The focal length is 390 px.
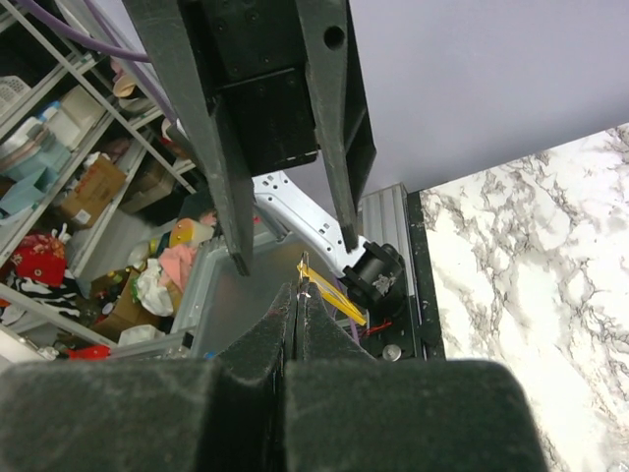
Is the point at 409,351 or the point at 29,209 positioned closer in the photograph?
the point at 409,351

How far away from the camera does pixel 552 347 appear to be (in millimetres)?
501

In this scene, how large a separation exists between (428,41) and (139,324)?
6.511 ft

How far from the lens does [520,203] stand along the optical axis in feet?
2.163

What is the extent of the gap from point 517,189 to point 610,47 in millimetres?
250

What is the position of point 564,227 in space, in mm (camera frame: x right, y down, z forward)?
(384, -16, 593)

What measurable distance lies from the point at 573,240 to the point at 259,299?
23.09 inches

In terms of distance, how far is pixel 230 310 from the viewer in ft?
2.830

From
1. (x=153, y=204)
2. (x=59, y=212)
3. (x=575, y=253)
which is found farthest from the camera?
(x=153, y=204)

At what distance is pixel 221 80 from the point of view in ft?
0.579

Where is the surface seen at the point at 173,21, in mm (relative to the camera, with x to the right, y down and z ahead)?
(-55, -82, 145)

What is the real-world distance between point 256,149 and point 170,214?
289.6 centimetres

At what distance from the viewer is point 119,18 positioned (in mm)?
595

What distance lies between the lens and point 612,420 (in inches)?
16.86

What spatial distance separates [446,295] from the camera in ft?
2.045

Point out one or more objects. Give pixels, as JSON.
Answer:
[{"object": "thin metal keyring", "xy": [303, 266]}]

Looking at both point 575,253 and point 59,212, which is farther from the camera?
point 59,212

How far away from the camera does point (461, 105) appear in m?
0.689
